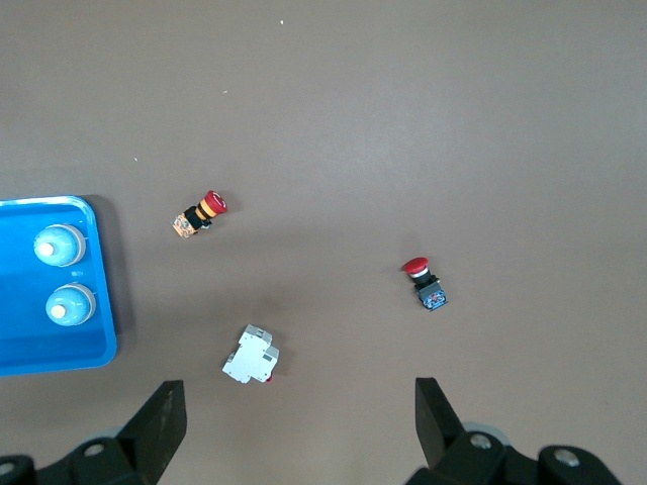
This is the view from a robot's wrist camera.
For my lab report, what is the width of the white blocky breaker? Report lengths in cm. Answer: 6.0 cm
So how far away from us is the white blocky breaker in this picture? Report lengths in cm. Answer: 59.6 cm
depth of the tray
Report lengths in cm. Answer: 61.7 cm
